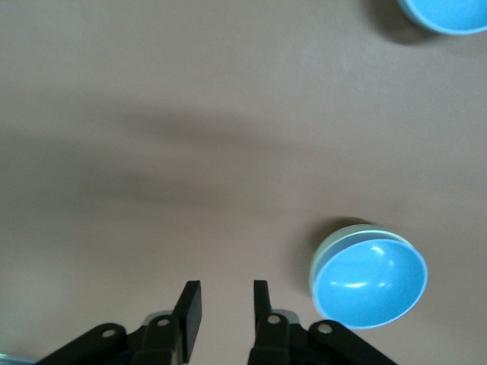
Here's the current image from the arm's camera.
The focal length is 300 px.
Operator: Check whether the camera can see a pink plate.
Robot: no
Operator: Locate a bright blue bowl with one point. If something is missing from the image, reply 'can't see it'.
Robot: (370, 282)
